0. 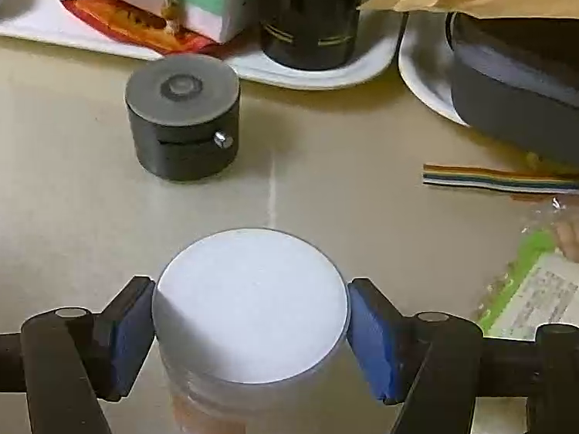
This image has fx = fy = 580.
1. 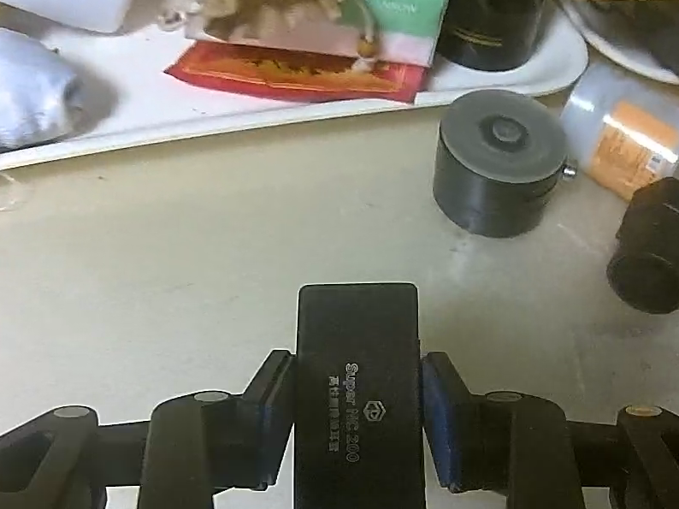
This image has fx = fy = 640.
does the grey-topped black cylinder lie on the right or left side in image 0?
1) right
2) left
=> 2
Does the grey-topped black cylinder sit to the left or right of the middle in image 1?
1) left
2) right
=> 2
